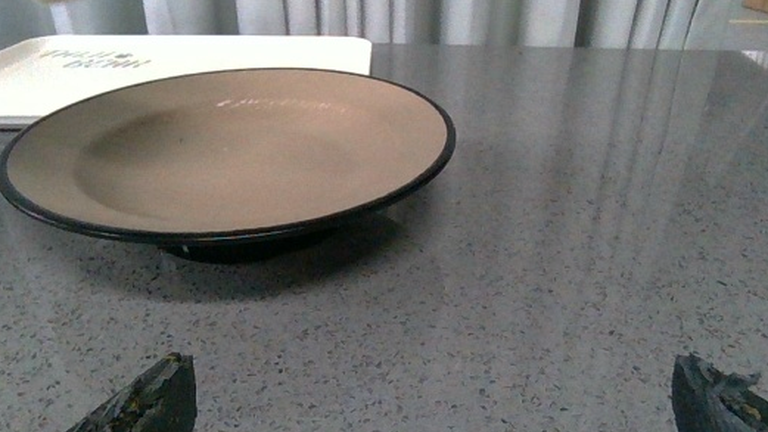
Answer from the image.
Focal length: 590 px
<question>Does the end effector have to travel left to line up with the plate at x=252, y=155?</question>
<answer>yes</answer>
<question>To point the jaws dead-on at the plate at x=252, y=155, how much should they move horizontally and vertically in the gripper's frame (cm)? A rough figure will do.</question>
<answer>Shift 8 centimeters left and 6 centimeters down.</answer>
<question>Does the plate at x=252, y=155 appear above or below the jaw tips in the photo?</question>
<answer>In the photo, the plate at x=252, y=155 is above the jaw tips.</answer>
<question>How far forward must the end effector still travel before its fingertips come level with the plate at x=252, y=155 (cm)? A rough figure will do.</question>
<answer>That'd be 26 centimeters.</answer>
